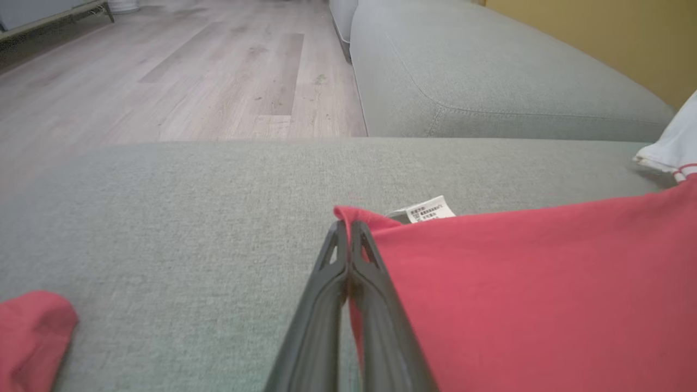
Prompt: Is the white care label at (427, 209) further away from the camera than the point at (294, 157)?
Response: Nope.

Prompt: How far is the point at (117, 257) from where the picture was taken?
Response: 158 millimeters.

Prompt: How far back from the lens is the point at (102, 201)?
Response: 193 millimeters.

Prompt: How far would I have to move to get from the point at (117, 257) to the white care label at (427, 209) in a straight line?
Response: 202 millimeters.

Prompt: Identify whichever of the point at (477, 206) and the point at (157, 355) lies farther from the camera.
Response: The point at (477, 206).

Prompt: Estimate the distance between the camera and the point at (178, 150).
Response: 247 millimeters.

